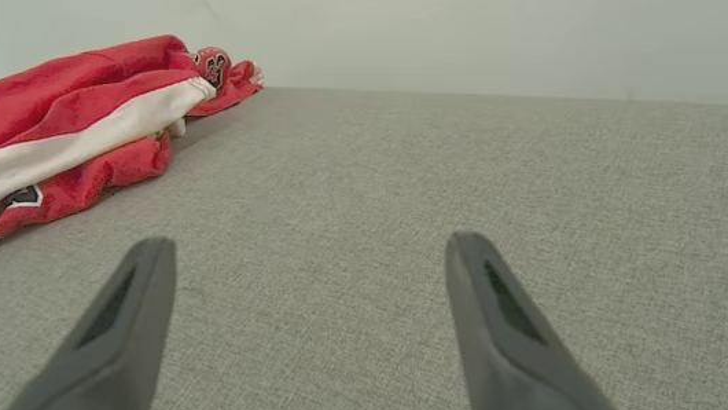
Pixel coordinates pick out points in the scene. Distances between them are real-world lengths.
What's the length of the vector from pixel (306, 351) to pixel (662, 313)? Approximately 5.0 in.
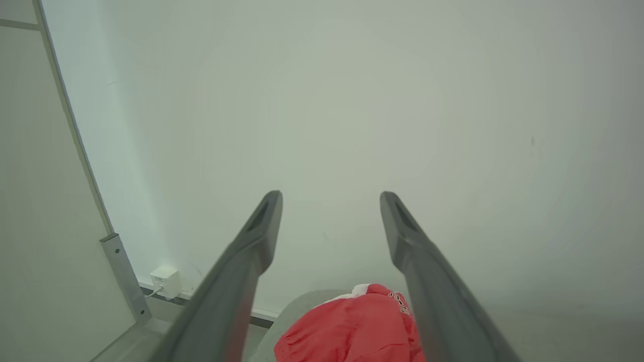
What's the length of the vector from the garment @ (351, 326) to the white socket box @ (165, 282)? Approximately 29.6 in.
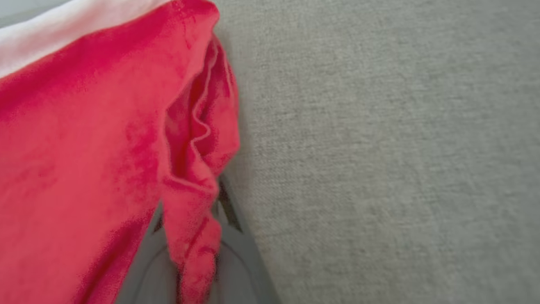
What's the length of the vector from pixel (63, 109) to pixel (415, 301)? Approximately 6.1 in.
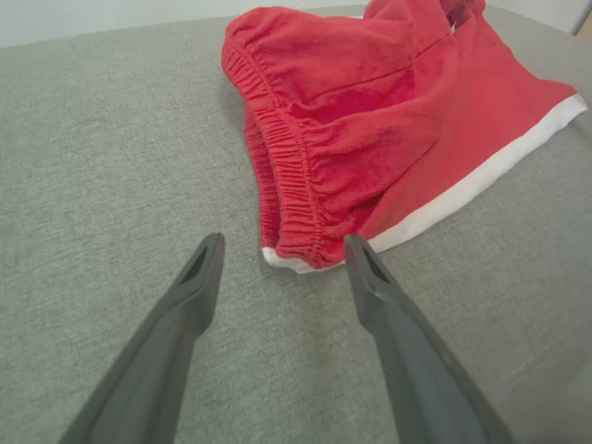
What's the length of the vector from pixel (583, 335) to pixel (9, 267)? Approximately 10.7 in.
